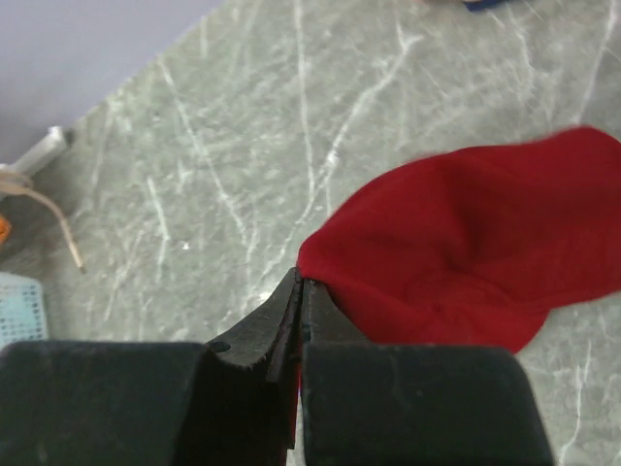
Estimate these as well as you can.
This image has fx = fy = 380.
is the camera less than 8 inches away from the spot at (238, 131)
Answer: no
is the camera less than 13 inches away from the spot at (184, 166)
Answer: no
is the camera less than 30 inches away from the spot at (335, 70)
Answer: yes
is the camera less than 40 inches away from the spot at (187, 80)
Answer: yes
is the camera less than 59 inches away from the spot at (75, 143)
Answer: yes
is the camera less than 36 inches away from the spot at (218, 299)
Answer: yes
